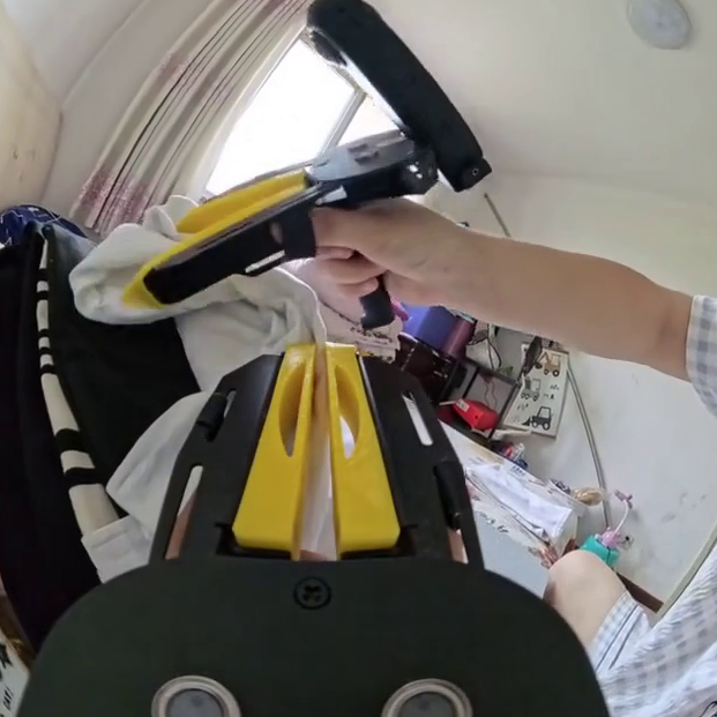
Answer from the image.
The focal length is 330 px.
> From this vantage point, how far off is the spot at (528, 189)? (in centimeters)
Its depth is about 471 cm.
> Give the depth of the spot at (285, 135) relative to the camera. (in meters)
Estimated at 3.18 m.
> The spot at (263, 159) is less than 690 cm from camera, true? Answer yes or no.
Yes.
